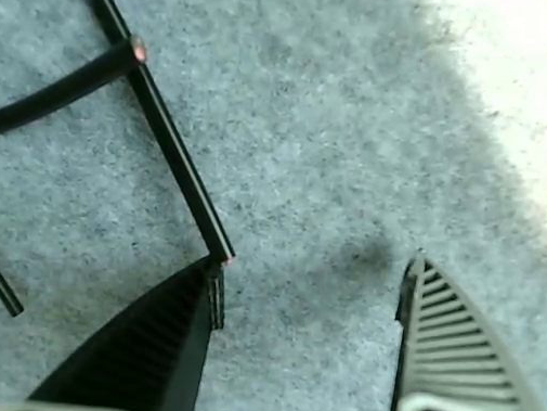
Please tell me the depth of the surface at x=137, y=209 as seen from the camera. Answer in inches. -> 5.0in
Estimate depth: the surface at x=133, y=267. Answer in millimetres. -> 136mm
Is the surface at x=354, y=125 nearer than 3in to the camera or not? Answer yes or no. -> No
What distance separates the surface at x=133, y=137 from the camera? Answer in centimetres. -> 11.7cm
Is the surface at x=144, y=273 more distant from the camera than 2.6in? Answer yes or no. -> Yes
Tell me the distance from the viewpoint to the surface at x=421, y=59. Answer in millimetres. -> 107mm
